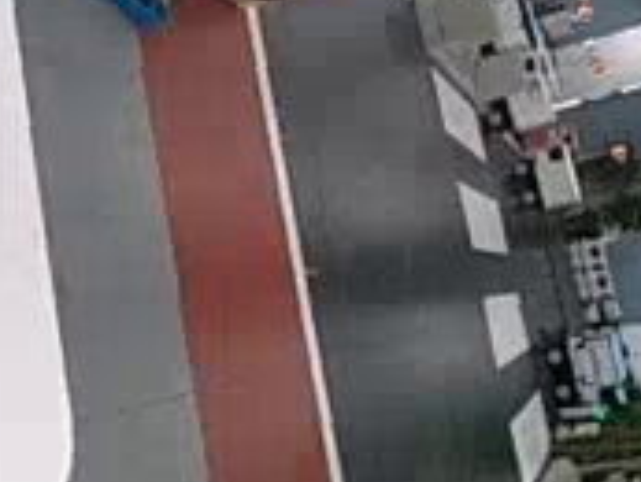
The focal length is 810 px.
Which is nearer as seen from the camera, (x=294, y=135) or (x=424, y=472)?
(x=294, y=135)

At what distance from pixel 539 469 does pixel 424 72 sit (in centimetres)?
347.9

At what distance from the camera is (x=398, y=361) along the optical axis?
3.93 meters

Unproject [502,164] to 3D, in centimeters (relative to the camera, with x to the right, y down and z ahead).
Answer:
(204.5, -88.7, 967.0)

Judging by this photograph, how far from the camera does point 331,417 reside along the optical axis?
117.17 inches

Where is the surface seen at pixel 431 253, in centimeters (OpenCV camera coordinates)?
(66.4, 7.7, 516.6)

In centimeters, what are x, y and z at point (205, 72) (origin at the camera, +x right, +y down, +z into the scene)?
(-37.7, -54.6, 256.5)

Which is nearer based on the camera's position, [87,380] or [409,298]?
[87,380]

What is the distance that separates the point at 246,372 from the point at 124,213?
0.70 m

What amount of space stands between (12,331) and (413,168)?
191.80 inches

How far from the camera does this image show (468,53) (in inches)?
306.71

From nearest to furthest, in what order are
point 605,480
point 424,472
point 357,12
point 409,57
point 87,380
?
point 87,380 < point 424,472 < point 357,12 < point 409,57 < point 605,480

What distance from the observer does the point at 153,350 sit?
76.16 inches

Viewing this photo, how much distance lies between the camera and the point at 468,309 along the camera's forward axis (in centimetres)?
586.8

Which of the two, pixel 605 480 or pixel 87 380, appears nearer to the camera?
pixel 87 380

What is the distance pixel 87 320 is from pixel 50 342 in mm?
1368

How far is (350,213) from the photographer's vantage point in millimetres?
3712

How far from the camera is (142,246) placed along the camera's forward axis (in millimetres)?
1982

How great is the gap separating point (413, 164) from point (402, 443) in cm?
202.8

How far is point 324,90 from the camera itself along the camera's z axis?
3747mm

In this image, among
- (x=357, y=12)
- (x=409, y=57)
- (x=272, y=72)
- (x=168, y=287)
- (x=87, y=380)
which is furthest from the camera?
(x=409, y=57)

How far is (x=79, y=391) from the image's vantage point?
1629 millimetres

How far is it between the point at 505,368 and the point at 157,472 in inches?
205.77
